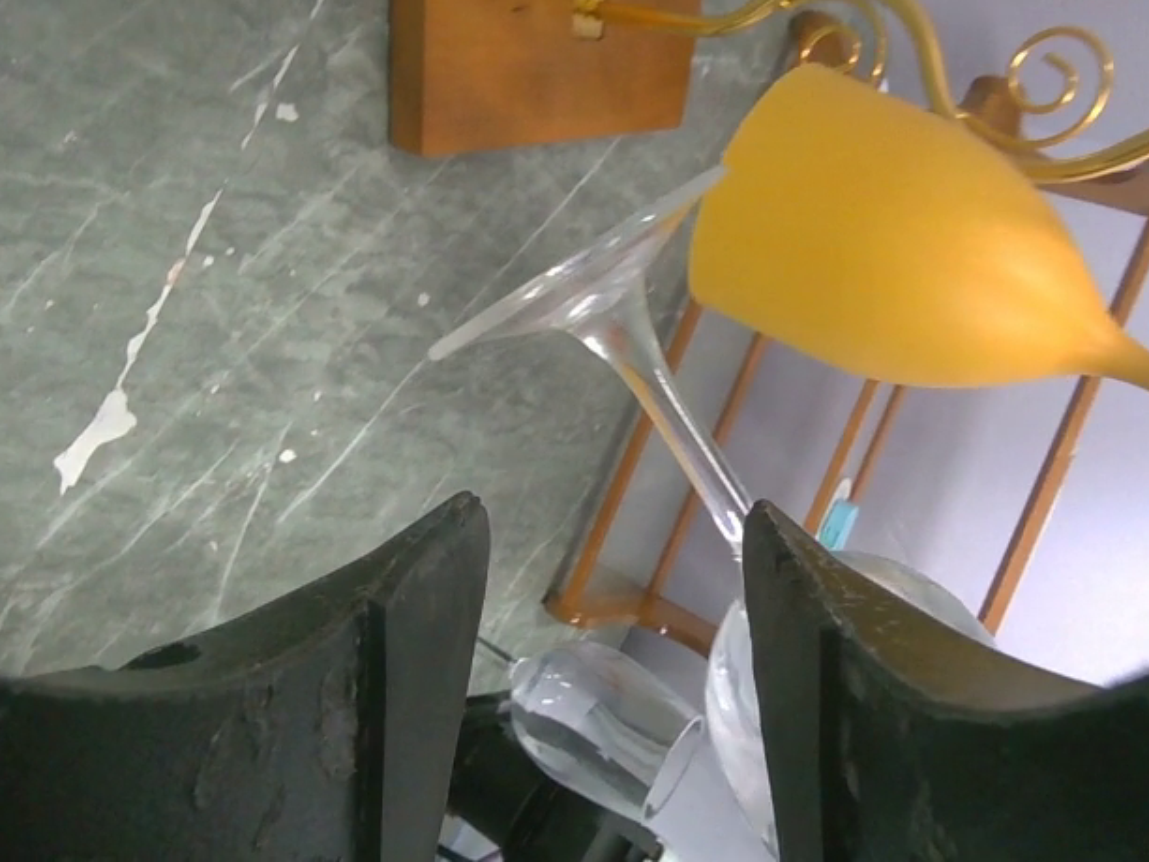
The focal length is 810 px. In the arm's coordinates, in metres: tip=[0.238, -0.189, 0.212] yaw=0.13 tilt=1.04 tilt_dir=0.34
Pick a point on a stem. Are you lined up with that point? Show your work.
Stem: at (617, 336)
Spot straight below the gripper: (12, 233)
Offset right in the image ~ 0.028 m
Offset up in the image ~ 0.016 m (as if seen from straight overhead; perspective puts the point's pixel below the landing spot)
Image right, in the arm's axes = (cos(yaw), sin(yaw)) = (cos(0.13), sin(0.13)) = (0.992, 0.130)
Image up, in the arm's axes = (-sin(yaw), cos(yaw)) = (-0.130, 0.992)
Move = offset right * image right + offset up * image up = 0.028 * (0.992, 0.130) + 0.016 * (-0.130, 0.992) = (0.026, 0.020) m
Target = tip + move = (0.238, -0.189) + (0.026, 0.020) = (0.264, -0.169) m
Length of the move = sqrt(0.026**2 + 0.020**2) = 0.033 m
Lined up (within 0.02 m)? 0.033 >= 0.02, so no
